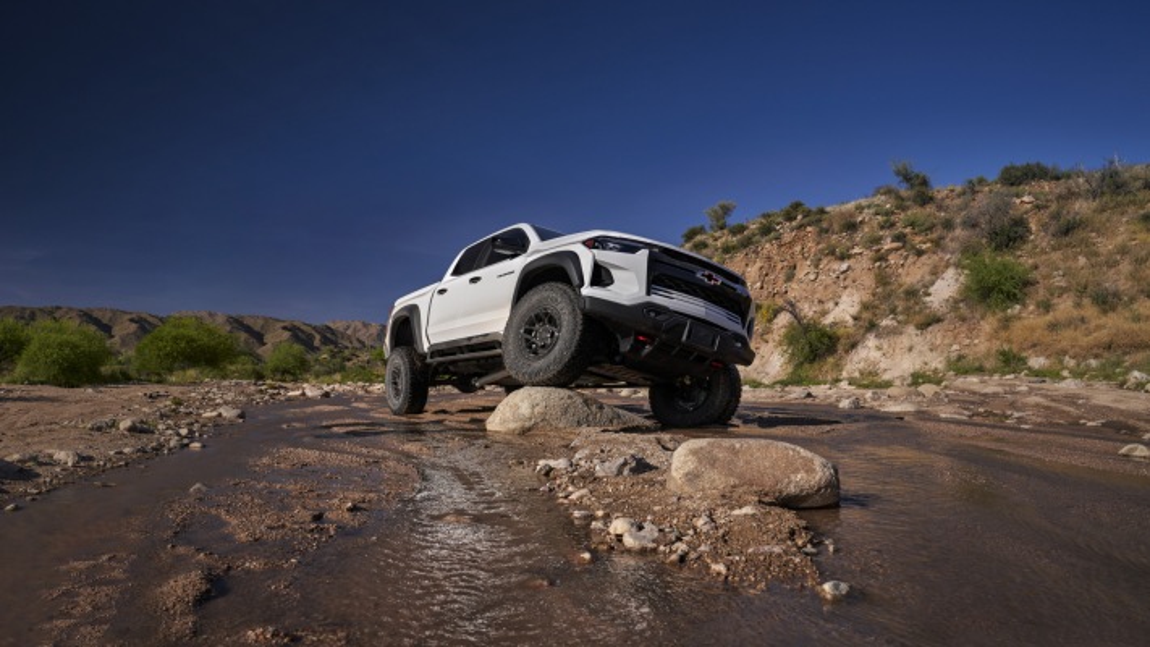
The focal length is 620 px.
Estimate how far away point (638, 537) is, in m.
2.420
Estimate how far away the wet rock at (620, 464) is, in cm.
367.4
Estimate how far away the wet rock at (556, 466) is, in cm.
387.7
